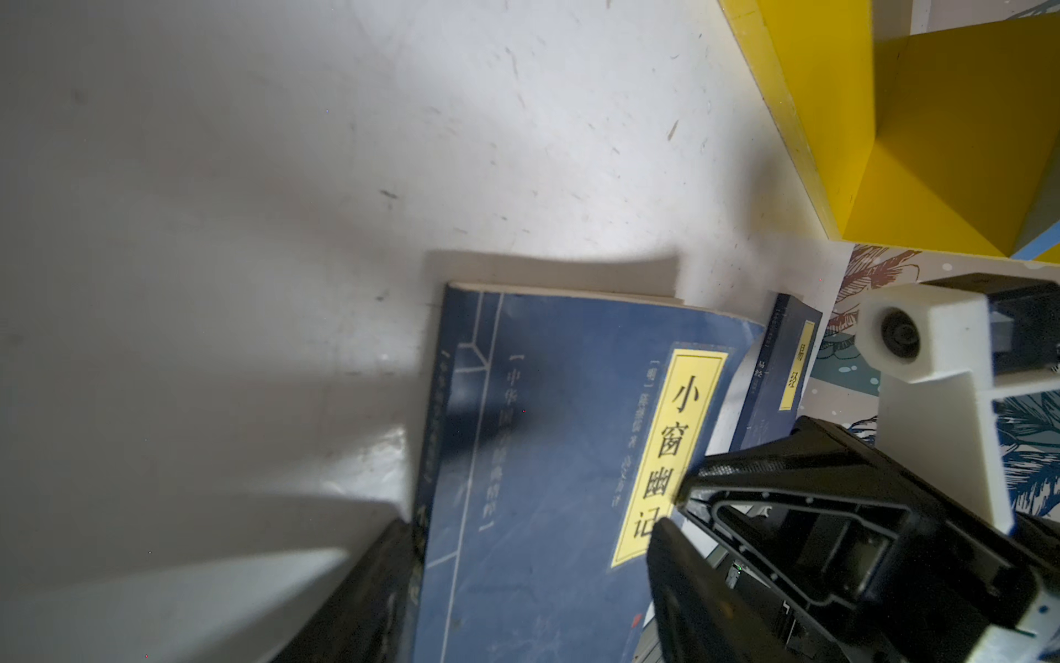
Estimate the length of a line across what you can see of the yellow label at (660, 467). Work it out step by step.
True size ~ 8.6 cm
Endpoints: (628, 560), (701, 350)
Apparent size = sqrt((701 - 628)**2 + (560 - 350)**2) = 222 px
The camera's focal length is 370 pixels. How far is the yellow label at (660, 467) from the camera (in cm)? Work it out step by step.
Depth = focal length * true size / apparent size = 370 * 8.6 / 222 = 14.3 cm
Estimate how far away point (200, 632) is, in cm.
6.9
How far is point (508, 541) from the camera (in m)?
0.11
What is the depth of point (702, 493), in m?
0.16
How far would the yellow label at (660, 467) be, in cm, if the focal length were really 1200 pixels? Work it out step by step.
Depth = focal length * true size / apparent size = 1200 * 8.6 / 222 = 46.5 cm
